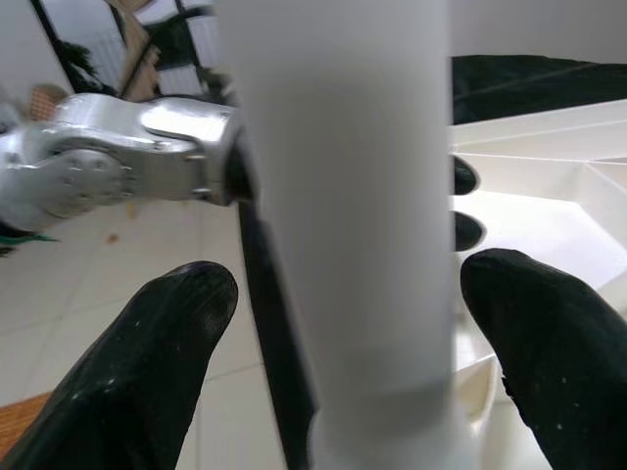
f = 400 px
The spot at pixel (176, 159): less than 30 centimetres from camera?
Yes.
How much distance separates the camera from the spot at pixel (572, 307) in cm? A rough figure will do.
Around 7 centimetres.
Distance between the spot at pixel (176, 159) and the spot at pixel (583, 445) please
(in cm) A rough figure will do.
Around 20 centimetres.
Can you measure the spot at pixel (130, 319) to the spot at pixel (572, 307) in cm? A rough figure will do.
Around 8 centimetres.
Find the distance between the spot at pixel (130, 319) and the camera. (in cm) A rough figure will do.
Around 7 centimetres.
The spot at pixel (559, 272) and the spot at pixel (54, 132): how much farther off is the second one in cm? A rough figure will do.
Around 13 centimetres.
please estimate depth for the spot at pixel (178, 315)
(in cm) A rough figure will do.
Around 7 centimetres.
